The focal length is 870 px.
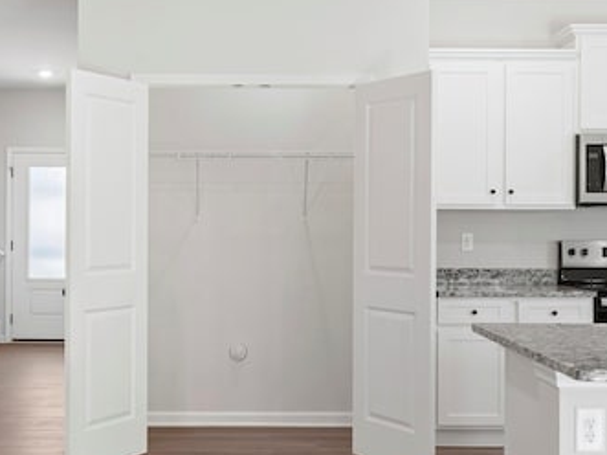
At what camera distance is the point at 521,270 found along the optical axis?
5.65 meters

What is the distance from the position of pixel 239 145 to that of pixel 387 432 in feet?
6.73

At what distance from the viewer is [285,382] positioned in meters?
5.51

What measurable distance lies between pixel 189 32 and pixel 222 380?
85.5 inches

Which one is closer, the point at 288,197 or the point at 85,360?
the point at 85,360

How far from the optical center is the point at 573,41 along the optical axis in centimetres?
536

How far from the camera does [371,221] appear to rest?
471 centimetres

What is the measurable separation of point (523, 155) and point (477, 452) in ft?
5.81

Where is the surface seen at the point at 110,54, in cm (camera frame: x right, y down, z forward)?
(-110, -99, 491)

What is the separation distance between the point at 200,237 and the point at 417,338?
1726mm

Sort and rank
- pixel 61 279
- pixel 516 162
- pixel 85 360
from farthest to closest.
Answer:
pixel 61 279
pixel 516 162
pixel 85 360

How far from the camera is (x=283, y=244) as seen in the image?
5.56 meters

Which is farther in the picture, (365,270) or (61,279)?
(61,279)

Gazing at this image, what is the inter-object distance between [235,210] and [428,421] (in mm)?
1918

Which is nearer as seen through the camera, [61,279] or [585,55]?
[585,55]

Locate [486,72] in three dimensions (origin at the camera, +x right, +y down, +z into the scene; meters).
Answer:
(1.09, -0.92, 5.25)

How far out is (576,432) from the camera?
225 centimetres

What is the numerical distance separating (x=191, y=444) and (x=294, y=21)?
2.51 m

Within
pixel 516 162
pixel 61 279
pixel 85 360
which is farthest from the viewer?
pixel 61 279

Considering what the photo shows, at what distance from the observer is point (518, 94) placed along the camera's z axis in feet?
17.3

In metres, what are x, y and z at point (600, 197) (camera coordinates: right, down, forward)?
(1.76, -0.18, 5.26)

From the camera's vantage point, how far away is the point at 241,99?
555cm

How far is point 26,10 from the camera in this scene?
605 centimetres
